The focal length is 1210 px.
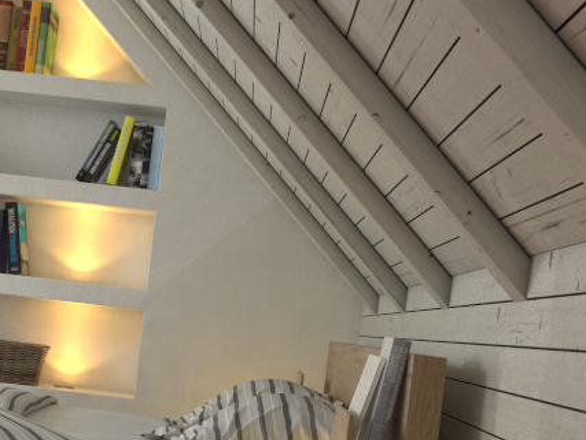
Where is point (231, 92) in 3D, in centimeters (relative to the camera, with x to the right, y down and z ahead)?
(-14, -29, 281)

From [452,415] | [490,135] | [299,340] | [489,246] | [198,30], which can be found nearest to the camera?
[490,135]

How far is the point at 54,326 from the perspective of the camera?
402 centimetres

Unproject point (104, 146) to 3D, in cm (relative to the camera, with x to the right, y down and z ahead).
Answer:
(-61, -24, 390)

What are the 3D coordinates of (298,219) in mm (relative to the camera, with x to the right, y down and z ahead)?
(13, 0, 3389)

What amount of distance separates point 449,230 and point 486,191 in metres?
0.37

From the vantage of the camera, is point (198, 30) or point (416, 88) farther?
point (198, 30)

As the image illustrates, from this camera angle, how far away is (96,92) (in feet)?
12.8

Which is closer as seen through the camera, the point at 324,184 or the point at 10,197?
the point at 324,184

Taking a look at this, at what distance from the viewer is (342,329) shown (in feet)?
12.6

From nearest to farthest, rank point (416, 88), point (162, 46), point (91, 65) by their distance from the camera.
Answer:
point (416, 88)
point (162, 46)
point (91, 65)

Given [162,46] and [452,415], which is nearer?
[452,415]

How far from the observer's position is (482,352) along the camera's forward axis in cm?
182

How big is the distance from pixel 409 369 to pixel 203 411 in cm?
108

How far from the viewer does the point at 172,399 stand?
3809 millimetres

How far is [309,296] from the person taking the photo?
3.85 metres

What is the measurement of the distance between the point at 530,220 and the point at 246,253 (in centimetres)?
244

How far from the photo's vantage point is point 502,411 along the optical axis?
1.63 meters

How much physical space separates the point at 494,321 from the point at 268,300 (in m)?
2.12

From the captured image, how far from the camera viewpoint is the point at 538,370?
1.46 meters

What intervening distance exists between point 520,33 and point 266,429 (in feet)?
4.12

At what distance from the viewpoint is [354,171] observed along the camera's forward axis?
7.19 feet

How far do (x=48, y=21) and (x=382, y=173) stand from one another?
7.14 ft
